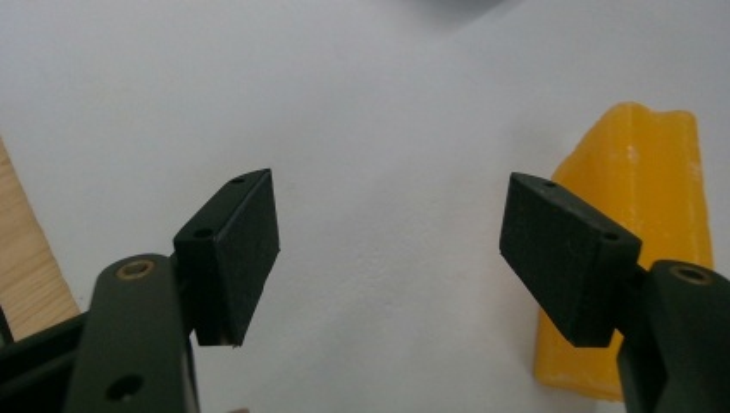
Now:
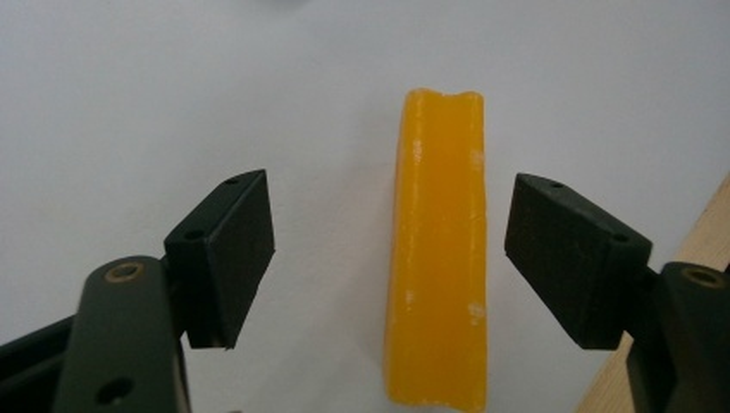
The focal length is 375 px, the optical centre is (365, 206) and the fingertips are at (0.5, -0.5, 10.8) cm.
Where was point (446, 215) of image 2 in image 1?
[665, 218]
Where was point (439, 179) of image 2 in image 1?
[656, 184]
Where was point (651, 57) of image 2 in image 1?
out of view
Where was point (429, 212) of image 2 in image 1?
[647, 213]
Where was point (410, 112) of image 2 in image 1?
[620, 121]
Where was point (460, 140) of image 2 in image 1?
[674, 152]
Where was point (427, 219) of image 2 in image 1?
[645, 219]
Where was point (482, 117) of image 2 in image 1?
[696, 135]
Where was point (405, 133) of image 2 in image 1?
[614, 140]
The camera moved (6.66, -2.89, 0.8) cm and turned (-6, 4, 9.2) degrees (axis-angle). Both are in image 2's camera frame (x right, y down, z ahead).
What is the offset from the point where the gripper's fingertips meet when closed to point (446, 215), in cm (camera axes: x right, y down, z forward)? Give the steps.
Match in image 1: (665, 218)
Lens distortion: small
With the camera's turn undone = (665, 218) rotated by (6, -4, -9.2) degrees = (622, 135)
Disparity in x = 622 - 446 = 176 px
Pixels from centre = 622 - 365 = 257 px
Depth = (focal length * move right - pixels from centre * move ahead) / disparity = (375 * 6.66 - 257 * 0.8) / 176 = (2497.5 - 205.6) / 176 = 2291.9 / 176 = 13.0 cm
Right of the camera = (x - centre x) * depth / focal length = (446 - 365) * 13.0 / 375 = 2.8 cm
Down from the camera = (y - centre y) * depth / focal length = (215 - 206) * 13.0 / 375 = 0.3 cm
From the fingertips = (right, down, depth) - fingertips = (2.8, 0.3, 13.0) - (0.5, -0.5, 10.8) = (2.3, 0.8, 2.2) cm
Between the fingers? no
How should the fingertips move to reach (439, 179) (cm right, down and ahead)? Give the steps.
Match in image 1: (656, 184)
Lens distortion: small
With the camera's turn undone = (656, 184) rotated by (6, -4, -9.2) degrees = (611, 103)
Disparity in x = 611 - 439 = 172 px
Pixels from centre = 611 - 365 = 246 px
Depth = (focal length * move right - pixels from centre * move ahead) / disparity = (375 * 6.66 - 246 * 0.8) / 172 = (2497.5 - 196.8) / 172 = 2300.7 / 172 = 13.4 cm
Right of the camera = (x - centre x) * depth / focal length = (439 - 365) * 13.4 / 375 = 2.6 cm
Down from the camera = (y - centre y) * depth / focal length = (179 - 206) * 13.4 / 375 = -1.0 cm
From the fingertips = (right, down, depth) - fingertips = (2.6, -1.0, 13.4) - (0.5, -0.5, 10.8) = (2.1, -0.5, 2.6) cm
Between the fingers? no
